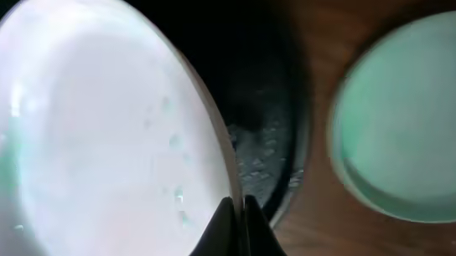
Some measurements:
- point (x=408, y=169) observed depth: 10.1 in.
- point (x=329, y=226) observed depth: 11.2 in.
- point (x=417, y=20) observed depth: 8.9 in.
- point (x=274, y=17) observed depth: 9.2 in.
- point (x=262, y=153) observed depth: 10.4 in.
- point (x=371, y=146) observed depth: 10.0 in.
